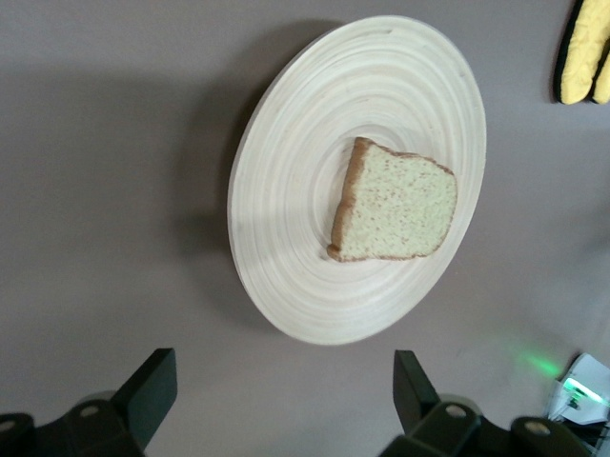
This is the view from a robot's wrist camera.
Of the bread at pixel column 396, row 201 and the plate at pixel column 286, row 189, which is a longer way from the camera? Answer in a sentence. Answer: Ranking the bread at pixel column 396, row 201 and the plate at pixel column 286, row 189 by depth, the farther comes out as the bread.
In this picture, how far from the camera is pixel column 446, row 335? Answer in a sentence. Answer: The camera sees pixel column 446, row 335 at a depth of 58.8 centimeters.
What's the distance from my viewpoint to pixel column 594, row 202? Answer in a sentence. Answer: Measured from the camera, pixel column 594, row 202 is 75.0 centimeters away.
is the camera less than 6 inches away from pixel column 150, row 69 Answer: No.
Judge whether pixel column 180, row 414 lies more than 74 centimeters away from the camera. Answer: No.
